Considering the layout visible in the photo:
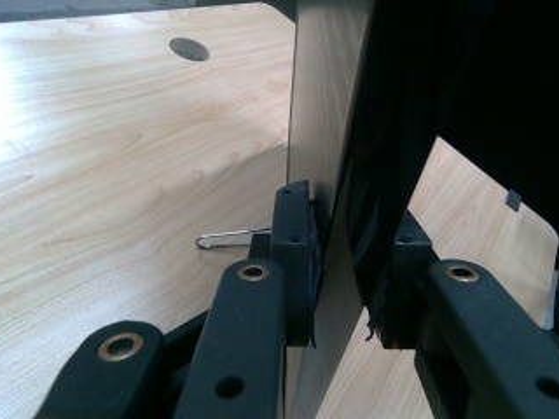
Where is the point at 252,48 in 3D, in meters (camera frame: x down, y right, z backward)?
(-0.227, -0.038, -0.535)

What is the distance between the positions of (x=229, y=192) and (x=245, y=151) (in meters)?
0.064

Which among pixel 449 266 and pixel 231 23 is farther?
pixel 231 23

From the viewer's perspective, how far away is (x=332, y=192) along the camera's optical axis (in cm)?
7.8

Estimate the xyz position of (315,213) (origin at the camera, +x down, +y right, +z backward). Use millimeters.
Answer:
(1, 10, -107)

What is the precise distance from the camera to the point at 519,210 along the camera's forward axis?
521 mm

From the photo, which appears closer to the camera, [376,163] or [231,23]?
[376,163]

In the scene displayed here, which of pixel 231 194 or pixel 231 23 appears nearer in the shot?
pixel 231 194

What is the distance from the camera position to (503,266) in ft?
1.401

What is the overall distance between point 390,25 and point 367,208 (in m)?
0.033

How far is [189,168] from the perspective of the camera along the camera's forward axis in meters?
0.349

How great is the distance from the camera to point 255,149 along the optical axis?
1.309 feet

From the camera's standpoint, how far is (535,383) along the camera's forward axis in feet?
0.160

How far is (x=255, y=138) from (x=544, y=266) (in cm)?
38.8

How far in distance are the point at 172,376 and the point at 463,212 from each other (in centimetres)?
47.5

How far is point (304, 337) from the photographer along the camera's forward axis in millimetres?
82

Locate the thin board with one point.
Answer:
(322, 105)

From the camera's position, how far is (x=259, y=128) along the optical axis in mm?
424

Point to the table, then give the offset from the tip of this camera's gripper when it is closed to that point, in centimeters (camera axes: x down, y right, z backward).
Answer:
[102,175], offset (-3.5, -15.6, -19.6)
